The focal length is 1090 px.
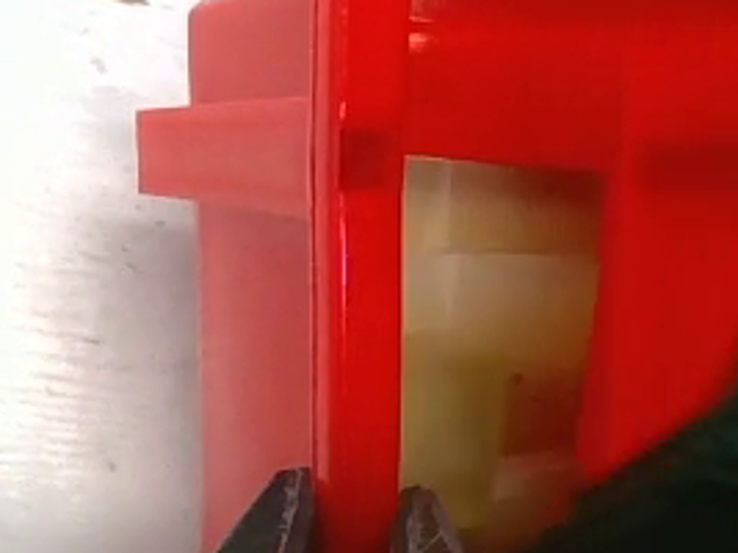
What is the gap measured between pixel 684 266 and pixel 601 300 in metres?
0.020

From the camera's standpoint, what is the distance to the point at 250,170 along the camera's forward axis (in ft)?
0.510

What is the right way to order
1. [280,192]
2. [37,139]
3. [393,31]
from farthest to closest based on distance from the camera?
[37,139]
[280,192]
[393,31]

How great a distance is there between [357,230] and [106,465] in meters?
0.125

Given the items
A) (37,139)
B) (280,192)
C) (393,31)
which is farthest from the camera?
(37,139)

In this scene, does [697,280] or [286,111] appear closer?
[286,111]

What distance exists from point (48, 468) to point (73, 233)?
0.050 meters

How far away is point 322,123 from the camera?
0.402 ft

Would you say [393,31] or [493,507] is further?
[493,507]

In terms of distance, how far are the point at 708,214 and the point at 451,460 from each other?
0.072 meters

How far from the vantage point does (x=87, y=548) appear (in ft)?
0.732

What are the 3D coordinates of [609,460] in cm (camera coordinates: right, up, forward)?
(5.3, -4.1, 23.7)

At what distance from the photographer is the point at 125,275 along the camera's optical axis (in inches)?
9.32

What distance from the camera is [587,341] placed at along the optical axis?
23.6 centimetres

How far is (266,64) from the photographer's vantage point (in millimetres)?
158

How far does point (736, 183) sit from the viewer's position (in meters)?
0.214

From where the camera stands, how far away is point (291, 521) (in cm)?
12.1

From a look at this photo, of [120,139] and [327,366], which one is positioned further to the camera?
[120,139]

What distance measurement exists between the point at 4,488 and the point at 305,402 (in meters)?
0.107

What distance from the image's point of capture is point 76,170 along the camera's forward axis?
23.7 cm

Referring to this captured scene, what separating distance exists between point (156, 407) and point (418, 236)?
0.231ft

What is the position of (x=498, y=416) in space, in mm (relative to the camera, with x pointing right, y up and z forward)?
(27, -29, 224)

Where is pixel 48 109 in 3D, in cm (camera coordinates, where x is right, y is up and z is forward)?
(-6.8, 3.5, 23.7)
